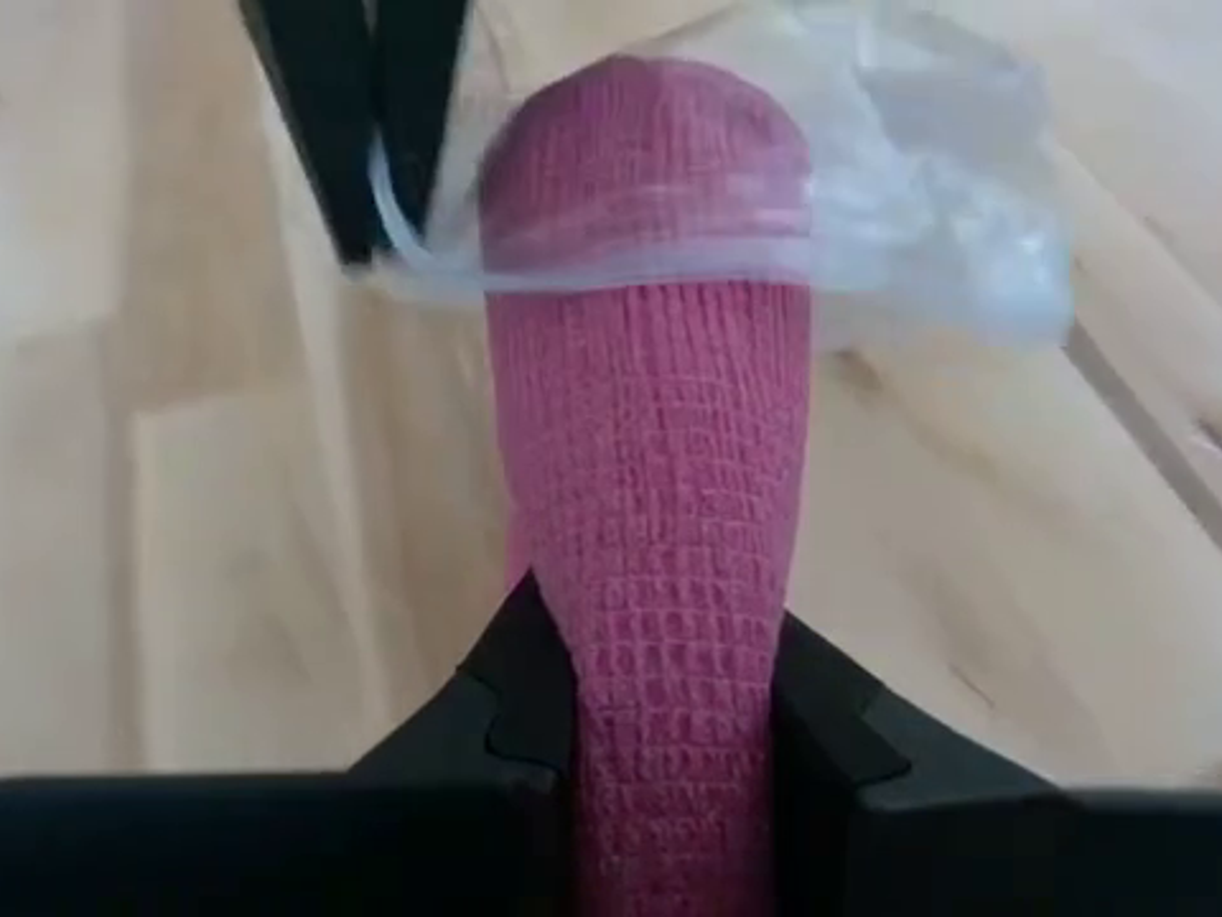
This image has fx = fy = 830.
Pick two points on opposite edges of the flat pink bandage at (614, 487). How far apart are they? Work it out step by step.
Actual size ≈ 3.2 cm
Edges: (507, 489), (800, 484)
Size in pixels = √((800 − 507)² + (489 − 484)²) = 293 px
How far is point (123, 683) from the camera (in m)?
0.166
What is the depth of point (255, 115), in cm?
25.8
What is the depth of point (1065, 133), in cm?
23.6
